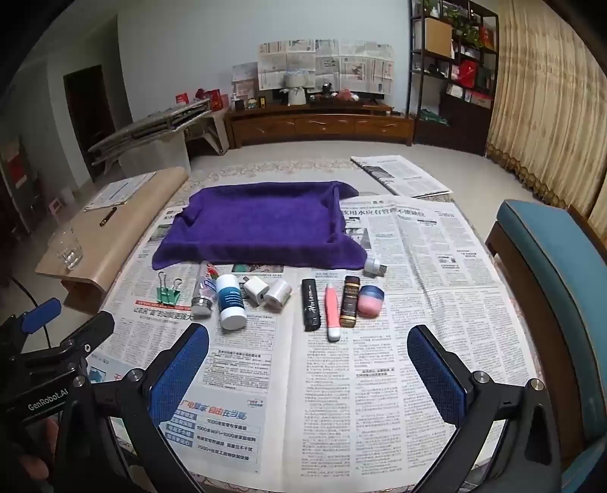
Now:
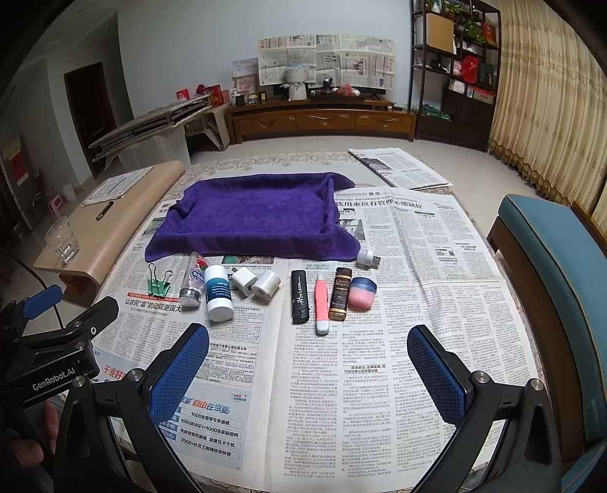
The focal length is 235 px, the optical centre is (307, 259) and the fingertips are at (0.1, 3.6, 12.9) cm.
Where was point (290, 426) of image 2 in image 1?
[306, 429]
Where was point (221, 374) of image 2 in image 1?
[236, 381]
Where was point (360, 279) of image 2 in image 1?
[368, 287]
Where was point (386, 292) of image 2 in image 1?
[393, 299]
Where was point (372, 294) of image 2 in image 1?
[380, 301]
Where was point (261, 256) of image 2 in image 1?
[271, 264]
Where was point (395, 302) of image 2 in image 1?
[401, 308]
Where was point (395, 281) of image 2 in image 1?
[401, 289]
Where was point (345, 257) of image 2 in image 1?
[353, 266]
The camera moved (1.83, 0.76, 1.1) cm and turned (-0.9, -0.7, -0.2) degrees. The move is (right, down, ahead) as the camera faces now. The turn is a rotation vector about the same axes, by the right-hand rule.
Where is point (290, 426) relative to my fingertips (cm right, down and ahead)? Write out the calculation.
Same point in image 1: (306, 429)
Lens distortion: too large to triangulate
Depth by eye: about 19.9 cm
Right of the camera: about -1.9 cm
Down from the camera: about 17.5 cm
From the fingertips = (right, down, depth) - fingertips = (-1.9, 17.5, 19.9) - (0.1, 3.6, 12.9) = (-2.0, 13.9, 7.0) cm
Between the fingers? no
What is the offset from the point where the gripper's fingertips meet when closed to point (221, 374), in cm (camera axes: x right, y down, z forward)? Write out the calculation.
Same point in image 1: (236, 381)
Lens distortion: too large to triangulate
Depth by eye: about 24.1 cm
Right of the camera: about -10.3 cm
Down from the camera: about 13.8 cm
From the fingertips = (right, down, depth) - fingertips = (-10.3, 13.8, 24.1) - (0.1, 3.6, 12.9) = (-10.4, 10.2, 11.2) cm
Between the fingers? no
